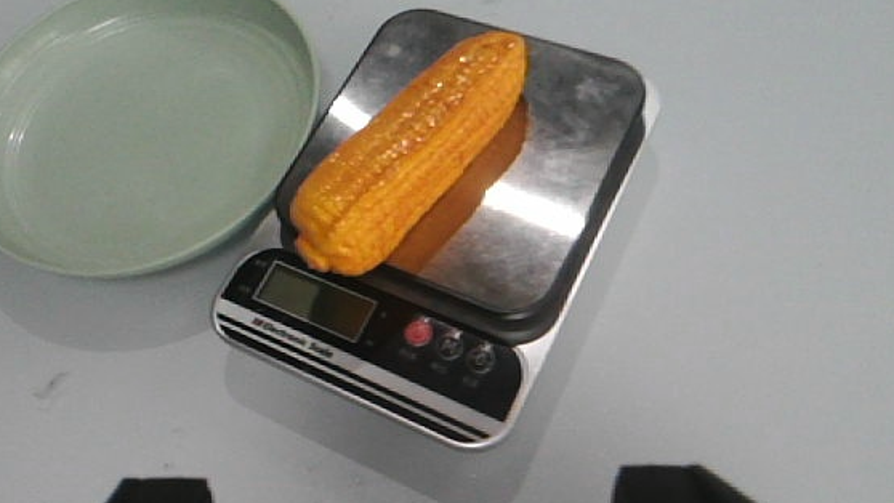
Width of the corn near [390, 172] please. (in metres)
0.043 m.

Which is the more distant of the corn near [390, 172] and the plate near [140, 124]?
The plate.

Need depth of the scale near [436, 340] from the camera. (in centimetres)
33.7 cm.

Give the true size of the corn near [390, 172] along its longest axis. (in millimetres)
135 mm.

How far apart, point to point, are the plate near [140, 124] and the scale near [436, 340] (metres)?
0.220 m.

